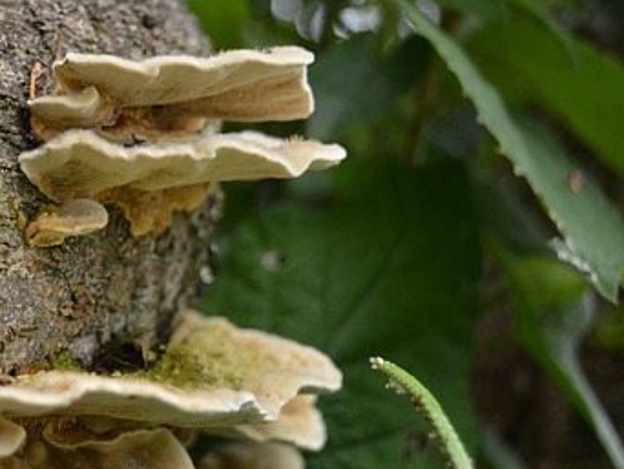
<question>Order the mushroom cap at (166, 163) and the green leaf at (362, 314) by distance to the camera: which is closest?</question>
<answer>the mushroom cap</answer>
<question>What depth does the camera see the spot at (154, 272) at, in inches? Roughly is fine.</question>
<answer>11 inches</answer>
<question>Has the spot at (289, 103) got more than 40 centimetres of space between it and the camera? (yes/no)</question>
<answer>no</answer>
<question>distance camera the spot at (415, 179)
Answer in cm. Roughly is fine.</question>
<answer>35 centimetres</answer>
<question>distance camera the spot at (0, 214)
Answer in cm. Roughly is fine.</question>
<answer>25 centimetres</answer>
